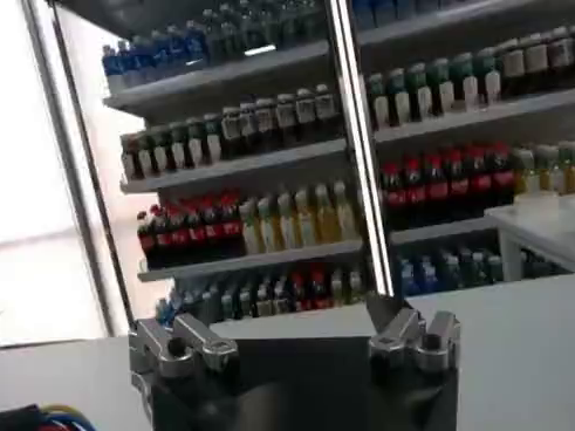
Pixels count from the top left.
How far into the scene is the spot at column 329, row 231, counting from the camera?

It's 140.8cm away.

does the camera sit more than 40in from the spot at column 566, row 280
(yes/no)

No.

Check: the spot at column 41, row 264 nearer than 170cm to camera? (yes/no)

No.

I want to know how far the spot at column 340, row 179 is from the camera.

I'd estimate 171.2cm.

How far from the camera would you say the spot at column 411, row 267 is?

Estimated at 142.2cm.

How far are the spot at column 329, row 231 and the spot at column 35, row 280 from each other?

Approximately 203.5cm.

